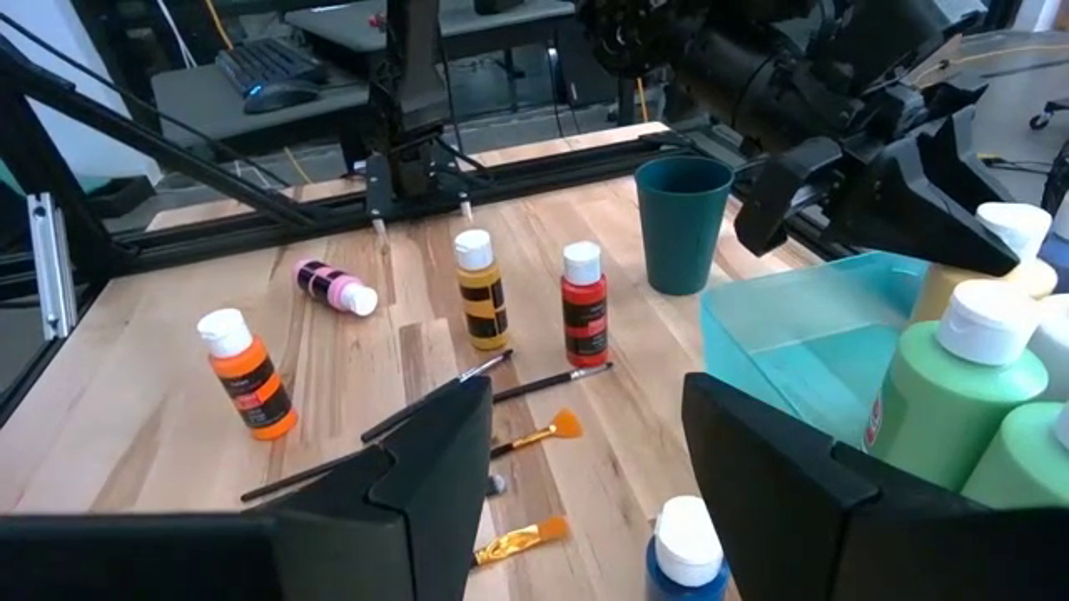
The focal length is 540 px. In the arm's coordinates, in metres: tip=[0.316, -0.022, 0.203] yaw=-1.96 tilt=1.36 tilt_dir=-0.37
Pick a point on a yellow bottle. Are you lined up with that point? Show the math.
Yellow bottle: at (476, 267)
Going straight down, the gripper lands: below the picture
Offset right in the picture: about -0.077 m
Offset up in the picture: about 0.278 m
Picture right, in the arm's axes = (cos(yaw), sin(yaw)) = (cos(-1.96), sin(-1.96)) = (-0.379, -0.925)
Picture up, in the arm's axes = (-sin(yaw), cos(yaw)) = (0.925, -0.379)
Move = offset right * picture right + offset up * picture up = -0.077 * (-0.379, -0.925) + 0.278 * (0.925, -0.379) = (0.286, -0.034) m
Target = tip + move = (0.316, -0.022) + (0.286, -0.034) = (0.602, -0.056) m
Distance to move = sqrt(0.286^2 + (-0.034)^2) = 0.288 m
Lined up (within 0.02 m)? 0.288 >= 0.02, so no
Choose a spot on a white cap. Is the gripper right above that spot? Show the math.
White cap: at (989, 323)
Going straight down, the gripper lands: below the picture
Offset right in the picture: about 0.145 m
Offset up in the picture: about 0.078 m
Picture right, in the arm's axes = (cos(yaw), sin(yaw)) = (cos(-1.96), sin(-1.96)) = (-0.379, -0.925)
Picture up, in the arm's axes = (-sin(yaw), cos(yaw)) = (0.925, -0.379)
Move = offset right * picture right + offset up * picture up = 0.145 * (-0.379, -0.925) + 0.078 * (0.925, -0.379) = (0.017, -0.164) m
Target = tip + move = (0.316, -0.022) + (0.017, -0.164) = (0.333, -0.186) m
Distance to move = sqrt(0.017^2 + (-0.164)^2) = 0.165 m
Lined up (within 0.02 m)? 0.165 >= 0.02, so no
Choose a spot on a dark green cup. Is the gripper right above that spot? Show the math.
Dark green cup: at (695, 211)
Going straight down, the gripper lands: below the picture
Offset right in the picture: about 0.097 m
Offset up in the picture: about 0.323 m
Picture right, in the arm's axes = (cos(yaw), sin(yaw)) = (cos(-1.96), sin(-1.96)) = (-0.379, -0.925)
Picture up, in the arm's axes = (-sin(yaw), cos(yaw)) = (0.925, -0.379)
Move = offset right * picture right + offset up * picture up = 0.097 * (-0.379, -0.925) + 0.323 * (0.925, -0.379) = (0.262, -0.212) m
Target = tip + move = (0.316, -0.022) + (0.262, -0.212) = (0.578, -0.234) m
Distance to move = sqrt(0.262^2 + (-0.212)^2) = 0.337 m
Lined up (within 0.02 m)? 0.337 >= 0.02, so no
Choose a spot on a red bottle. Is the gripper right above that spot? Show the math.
Red bottle: at (585, 286)
Going straight down, the gripper lands: below the picture
Offset right in the picture: about 0.002 m
Offset up in the picture: about 0.250 m
Picture right, in the arm's axes = (cos(yaw), sin(yaw)) = (cos(-1.96), sin(-1.96)) = (-0.379, -0.925)
Picture up, in the arm's axes = (-sin(yaw), cos(yaw)) = (0.925, -0.379)
Move = offset right * picture right + offset up * picture up = 0.002 * (-0.379, -0.925) + 0.250 * (0.925, -0.379) = (0.230, -0.097) m
Target = tip + move = (0.316, -0.022) + (0.230, -0.097) = (0.546, -0.119) m
Distance to move = sqrt(0.230^2 + (-0.097)^2) = 0.250 m
Lined up (within 0.02 m)? 0.250 >= 0.02, so no
